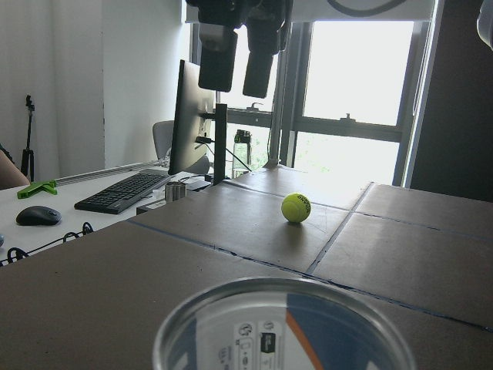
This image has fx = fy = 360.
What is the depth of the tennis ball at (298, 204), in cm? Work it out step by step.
Real size ≈ 6.6 cm
Edges: (285, 218), (306, 197)
Apparent size = √((306 - 285)² + (218 - 197)²) = 30 px
Distance from the camera = focal length × real size / apparent size = 360 × 6.6 / 30 = 79.2 cm
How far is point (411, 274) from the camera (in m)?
0.62
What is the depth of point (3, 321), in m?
0.42
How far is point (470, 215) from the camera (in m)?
0.99
